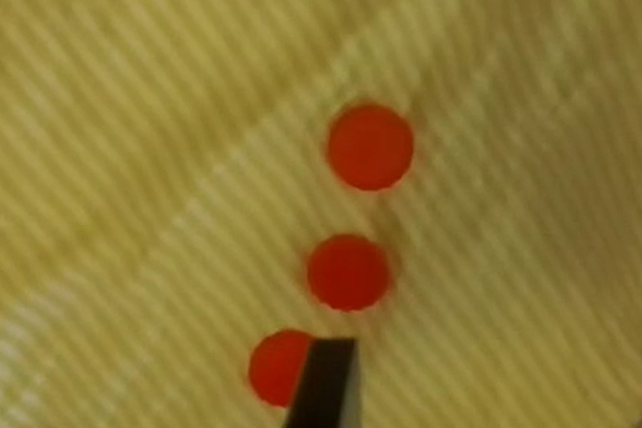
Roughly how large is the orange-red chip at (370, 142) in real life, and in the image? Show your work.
Real size ≈ 3.3 cm
Edge pixels: (370, 103), (370, 190)
Size in the image = 190 - 103 = 87 px
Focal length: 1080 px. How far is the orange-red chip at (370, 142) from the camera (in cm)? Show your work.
Depth = focal length × real size / size in the image = 1080 × 3.3 / 87 = 41.0 cm
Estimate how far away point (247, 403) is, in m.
0.429
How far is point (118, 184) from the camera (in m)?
0.396
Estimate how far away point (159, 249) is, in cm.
40.5
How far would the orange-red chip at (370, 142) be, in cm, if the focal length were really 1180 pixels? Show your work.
Depth = focal length × real size / size in the image = 1180 × 3.3 / 87 = 44.8 cm
